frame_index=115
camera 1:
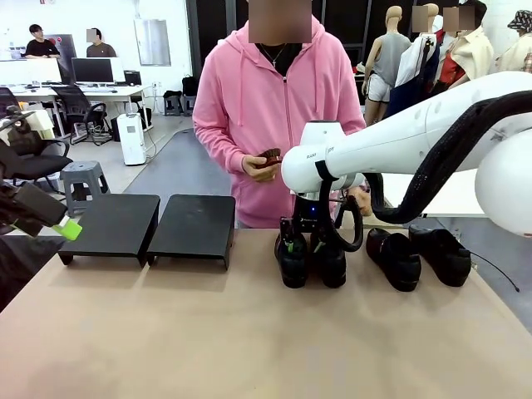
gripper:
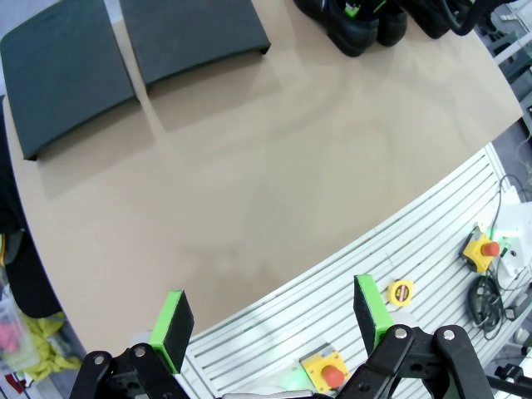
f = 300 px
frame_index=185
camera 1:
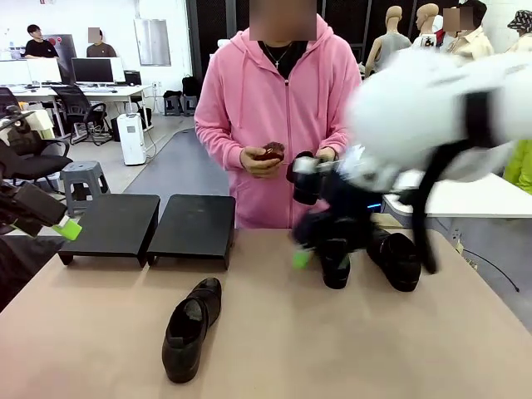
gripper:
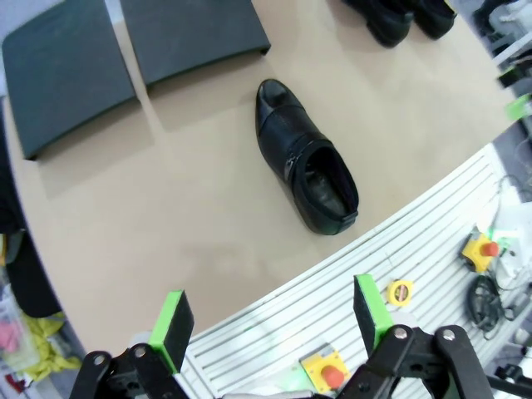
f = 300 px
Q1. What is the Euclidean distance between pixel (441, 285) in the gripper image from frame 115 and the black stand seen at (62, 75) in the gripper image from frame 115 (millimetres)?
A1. 910 mm.

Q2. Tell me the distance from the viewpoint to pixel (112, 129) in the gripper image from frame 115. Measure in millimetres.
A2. 455 mm.

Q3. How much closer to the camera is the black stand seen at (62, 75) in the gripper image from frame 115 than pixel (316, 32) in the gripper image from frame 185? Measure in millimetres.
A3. 174 mm.

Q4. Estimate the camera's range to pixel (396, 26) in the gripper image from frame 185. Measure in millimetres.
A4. 503 mm.

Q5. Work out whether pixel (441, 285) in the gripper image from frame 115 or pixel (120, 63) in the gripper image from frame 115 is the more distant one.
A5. Pixel (441, 285) in the gripper image from frame 115.

